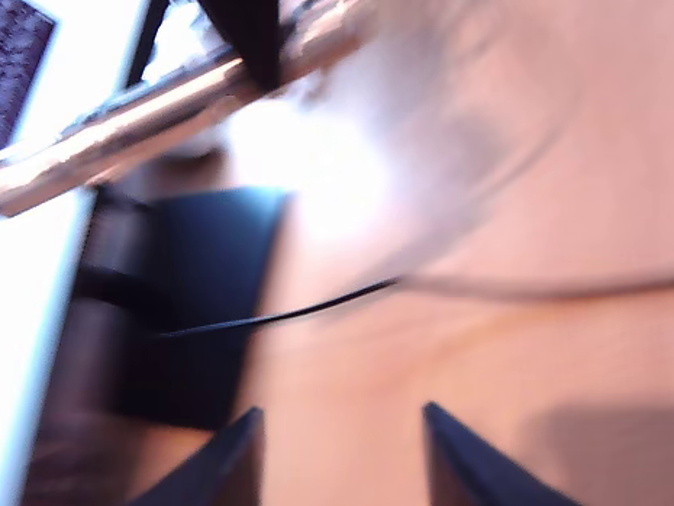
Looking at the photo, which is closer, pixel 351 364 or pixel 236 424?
pixel 236 424

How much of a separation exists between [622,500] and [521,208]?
0.150 meters

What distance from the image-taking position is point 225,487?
100 millimetres

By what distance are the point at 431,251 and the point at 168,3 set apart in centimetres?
24.5

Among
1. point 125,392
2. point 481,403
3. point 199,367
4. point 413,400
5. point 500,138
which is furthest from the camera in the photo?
point 125,392

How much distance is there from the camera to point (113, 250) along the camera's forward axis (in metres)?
0.579

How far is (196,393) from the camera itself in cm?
44.3

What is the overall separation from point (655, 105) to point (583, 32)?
68 millimetres

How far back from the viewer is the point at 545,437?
0.954ft

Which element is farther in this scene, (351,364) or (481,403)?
(351,364)

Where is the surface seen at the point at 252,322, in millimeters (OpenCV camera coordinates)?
(-57, 47, 437)

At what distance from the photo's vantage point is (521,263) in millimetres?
332

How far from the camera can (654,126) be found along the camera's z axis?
1.040 ft

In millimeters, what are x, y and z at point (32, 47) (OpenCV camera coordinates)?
(-173, -117, 379)

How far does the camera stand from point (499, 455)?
10.6 centimetres

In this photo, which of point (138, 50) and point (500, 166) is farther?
point (138, 50)

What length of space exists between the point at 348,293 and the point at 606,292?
0.151 metres

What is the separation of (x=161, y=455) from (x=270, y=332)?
123 mm

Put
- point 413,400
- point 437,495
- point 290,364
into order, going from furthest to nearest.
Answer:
point 290,364 > point 413,400 > point 437,495

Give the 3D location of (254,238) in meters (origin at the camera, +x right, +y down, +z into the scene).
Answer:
(-0.059, -0.010, 0.466)

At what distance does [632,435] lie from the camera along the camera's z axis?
0.269 m

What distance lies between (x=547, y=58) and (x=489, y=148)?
2.27 inches

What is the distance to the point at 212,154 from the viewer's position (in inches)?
21.82
